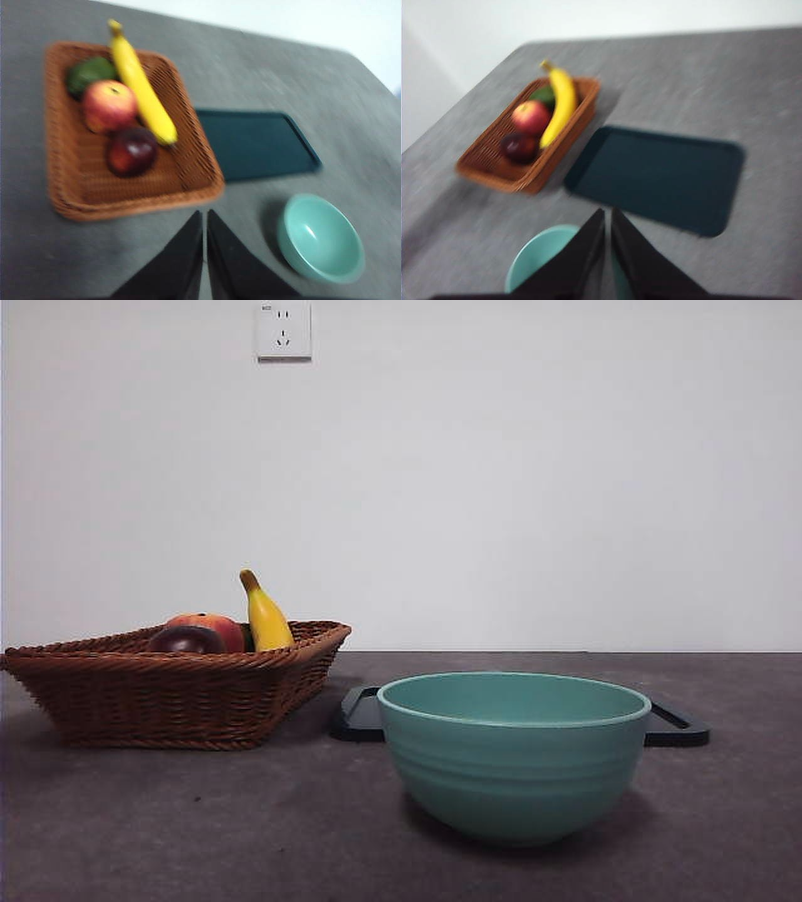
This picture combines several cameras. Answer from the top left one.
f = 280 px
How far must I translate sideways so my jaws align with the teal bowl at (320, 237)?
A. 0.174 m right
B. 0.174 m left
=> A. 0.174 m right
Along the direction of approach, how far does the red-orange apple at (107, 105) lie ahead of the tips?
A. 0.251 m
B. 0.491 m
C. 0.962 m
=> A. 0.251 m
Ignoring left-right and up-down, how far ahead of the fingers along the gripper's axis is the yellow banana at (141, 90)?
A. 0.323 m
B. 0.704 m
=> A. 0.323 m
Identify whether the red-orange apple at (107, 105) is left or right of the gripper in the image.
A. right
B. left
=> B. left
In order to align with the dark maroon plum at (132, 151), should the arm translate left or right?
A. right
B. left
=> B. left
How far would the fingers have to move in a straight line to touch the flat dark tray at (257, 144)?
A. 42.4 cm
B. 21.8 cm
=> A. 42.4 cm
